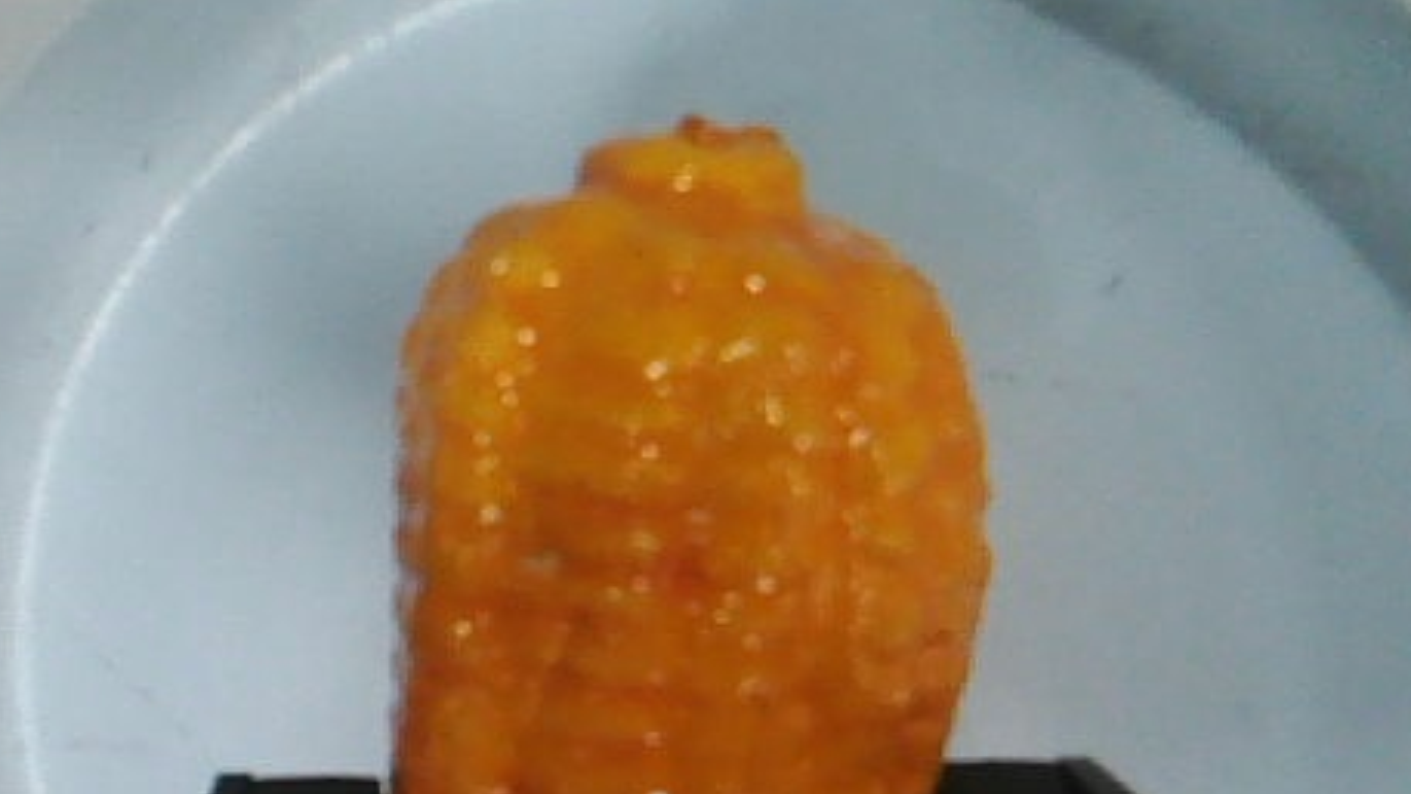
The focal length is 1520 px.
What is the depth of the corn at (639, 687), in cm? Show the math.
Actual size: about 3.8 cm
Opposite edges: (406, 683), (958, 693)
Apparent size = sqrt((958 - 406)^2 + (693 - 683)^2) = 552 px
Depth = focal length * actual size / apparent size = 1520 * 3.8 / 552 = 10.5 cm
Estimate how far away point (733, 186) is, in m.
0.107
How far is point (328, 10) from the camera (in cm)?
15.6
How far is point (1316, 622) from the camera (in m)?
0.146
